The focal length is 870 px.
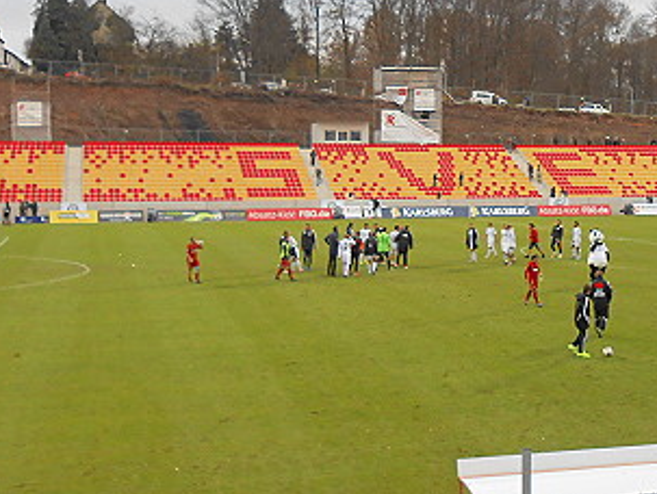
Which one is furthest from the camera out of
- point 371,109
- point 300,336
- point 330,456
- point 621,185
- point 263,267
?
point 371,109

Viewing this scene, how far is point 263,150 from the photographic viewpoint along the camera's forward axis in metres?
62.6

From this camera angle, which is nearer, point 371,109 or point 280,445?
point 280,445

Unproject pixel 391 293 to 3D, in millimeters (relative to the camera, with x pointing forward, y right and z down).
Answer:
(24492, 1780, 1297)

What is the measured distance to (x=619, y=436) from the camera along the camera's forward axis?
12108mm

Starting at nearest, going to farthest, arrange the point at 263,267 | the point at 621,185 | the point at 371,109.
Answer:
the point at 263,267 < the point at 621,185 < the point at 371,109

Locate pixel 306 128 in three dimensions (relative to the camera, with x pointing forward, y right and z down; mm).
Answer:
(73451, -1782, -9984)

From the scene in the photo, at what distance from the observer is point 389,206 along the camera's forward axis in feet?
169

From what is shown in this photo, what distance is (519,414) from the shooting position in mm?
13272

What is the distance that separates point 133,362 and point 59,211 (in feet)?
108

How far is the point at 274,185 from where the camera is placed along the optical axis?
56.4 meters

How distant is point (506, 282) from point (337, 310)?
6858mm

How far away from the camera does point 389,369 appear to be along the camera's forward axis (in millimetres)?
16132

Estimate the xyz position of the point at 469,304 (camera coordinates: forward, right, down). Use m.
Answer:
(22.63, 3.68, 1.49)

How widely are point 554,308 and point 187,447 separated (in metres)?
12.5

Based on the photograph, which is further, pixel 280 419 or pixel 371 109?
pixel 371 109

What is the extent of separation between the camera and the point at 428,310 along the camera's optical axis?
21.8 metres

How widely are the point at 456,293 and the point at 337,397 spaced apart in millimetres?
10640

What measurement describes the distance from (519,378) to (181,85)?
62.6 m

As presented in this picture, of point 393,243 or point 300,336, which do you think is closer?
point 300,336

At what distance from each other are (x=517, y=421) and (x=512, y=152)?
55486mm

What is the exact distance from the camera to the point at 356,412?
13.6m

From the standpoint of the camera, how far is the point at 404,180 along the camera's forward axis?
58671mm
